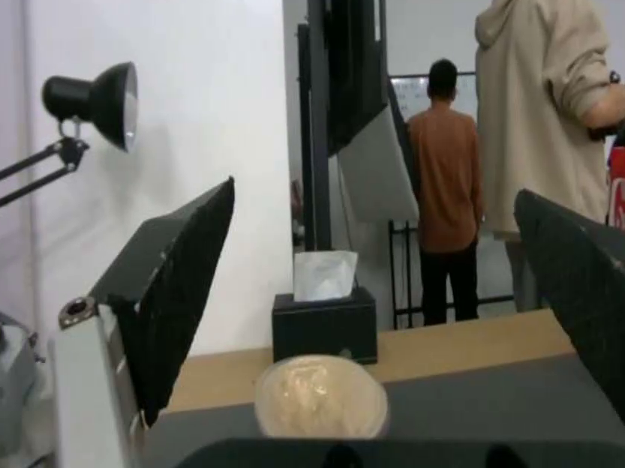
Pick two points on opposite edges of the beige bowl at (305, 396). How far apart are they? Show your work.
Actual size: about 16.0 cm
Endpoints: (256, 395), (386, 398)
Size in pixels = sqrt((386 - 256)^2 + (398 - 395)^2) = 130 px
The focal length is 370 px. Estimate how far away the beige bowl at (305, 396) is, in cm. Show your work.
Depth = focal length * actual size / size in pixels = 370 * 16.0 / 130 = 45.5 cm
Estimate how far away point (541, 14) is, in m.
1.182
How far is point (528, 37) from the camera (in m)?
1.206
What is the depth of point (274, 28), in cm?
84.6
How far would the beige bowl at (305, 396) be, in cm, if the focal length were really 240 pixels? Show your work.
Depth = focal length * actual size / size in pixels = 240 * 16.0 / 130 = 29.5 cm
